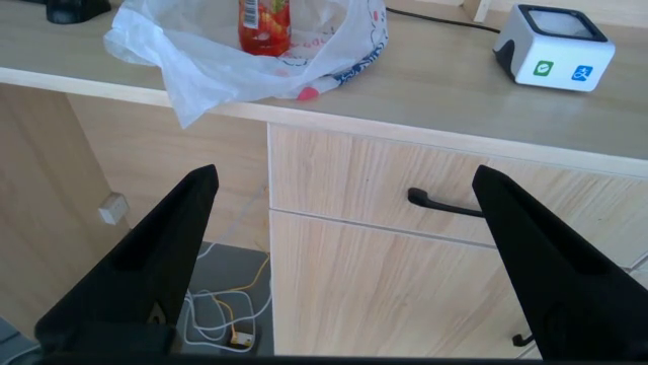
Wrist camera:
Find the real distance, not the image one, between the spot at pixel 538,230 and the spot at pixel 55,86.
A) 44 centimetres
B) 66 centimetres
A

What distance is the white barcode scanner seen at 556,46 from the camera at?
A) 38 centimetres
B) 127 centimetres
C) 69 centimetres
A

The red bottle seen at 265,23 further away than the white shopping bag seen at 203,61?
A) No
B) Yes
B

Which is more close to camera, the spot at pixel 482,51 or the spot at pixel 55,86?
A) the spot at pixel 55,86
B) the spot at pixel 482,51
A

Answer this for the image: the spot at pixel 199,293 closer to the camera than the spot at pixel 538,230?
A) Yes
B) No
B

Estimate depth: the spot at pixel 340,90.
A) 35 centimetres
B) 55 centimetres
A

